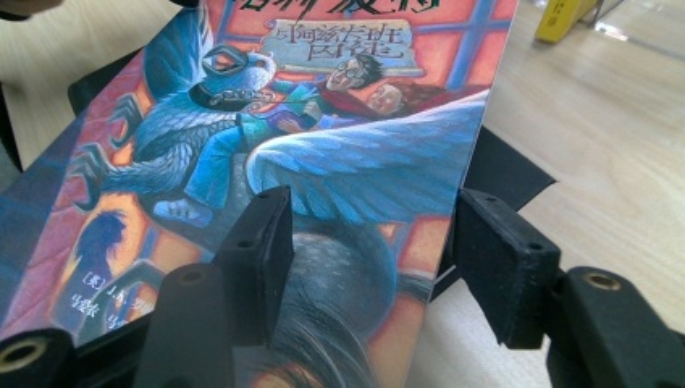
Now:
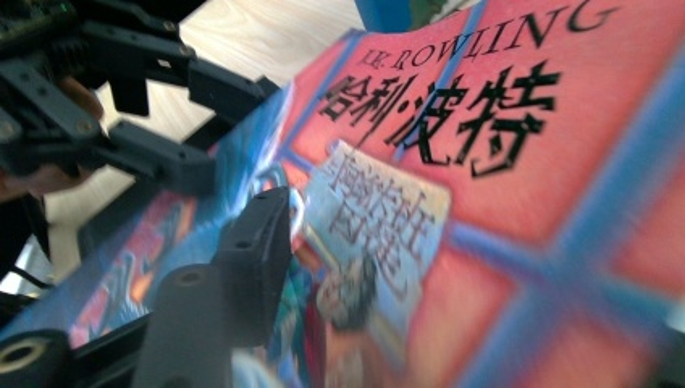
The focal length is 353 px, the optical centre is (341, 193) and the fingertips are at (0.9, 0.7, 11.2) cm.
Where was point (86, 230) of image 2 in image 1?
[80, 84]
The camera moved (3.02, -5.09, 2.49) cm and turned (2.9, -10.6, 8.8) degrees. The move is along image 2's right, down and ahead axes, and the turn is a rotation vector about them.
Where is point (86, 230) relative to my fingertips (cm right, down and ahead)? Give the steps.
In image 1: (80, 84)
Lens distortion: small
With the camera's turn undone = (80, 84) rotated by (-2.9, 10.6, -8.8) degrees = (162, 145)
Parallax in y = 145 - 230 = -85 px
Pixels from centre = 145 - 193 = -48 px
Depth = (focal length · move down - pixels from centre · move ahead) / parallax = (353 · (-5.09) - (-48) · 2.49) / (-85) = (-1796.77 - (-119.52)) / (-85) = -1677.25 / (-85) = 19.7 cm
Right of the camera ≈ -14.4 cm
Down from the camera ≈ 2.1 cm
From the fingertips = (right, down, depth) - fingertips = (-14.4, 2.1, 19.7) - (0.9, 0.7, 11.2) = (-15.3, 1.4, 8.5) cm
Between the fingers? no
